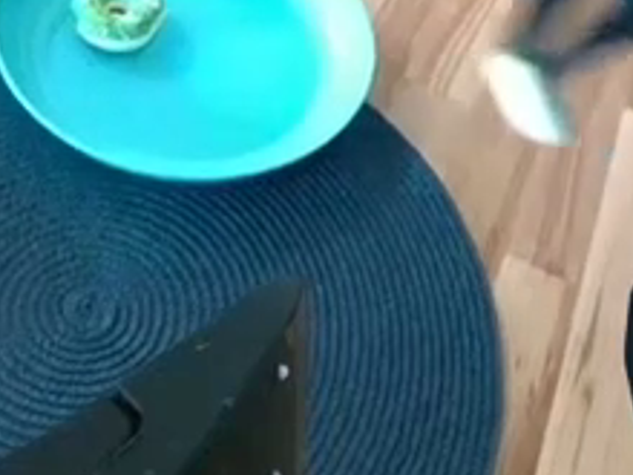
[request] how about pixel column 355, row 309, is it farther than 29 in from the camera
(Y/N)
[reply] N.
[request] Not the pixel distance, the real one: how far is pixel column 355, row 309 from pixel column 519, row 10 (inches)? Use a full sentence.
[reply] Measured point to point, pixel column 355, row 309 and pixel column 519, row 10 are 10.6 in apart.
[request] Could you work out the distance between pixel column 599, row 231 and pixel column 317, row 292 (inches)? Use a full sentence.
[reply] The distance separating pixel column 599, row 231 and pixel column 317, row 292 is roughly 6.8 in.
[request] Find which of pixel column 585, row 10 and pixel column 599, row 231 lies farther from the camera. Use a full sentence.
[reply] Of pixel column 585, row 10 and pixel column 599, row 231, the one farther from the camera is pixel column 599, row 231.
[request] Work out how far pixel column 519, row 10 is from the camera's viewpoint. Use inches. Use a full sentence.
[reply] The camera sees pixel column 519, row 10 at a depth of 24.1 in.
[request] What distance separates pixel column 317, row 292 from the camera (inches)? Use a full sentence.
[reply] The camera is separated from pixel column 317, row 292 by 18.2 in.
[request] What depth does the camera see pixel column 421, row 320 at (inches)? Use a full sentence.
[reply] Pixel column 421, row 320 lies at roughly 18.3 in from the camera.
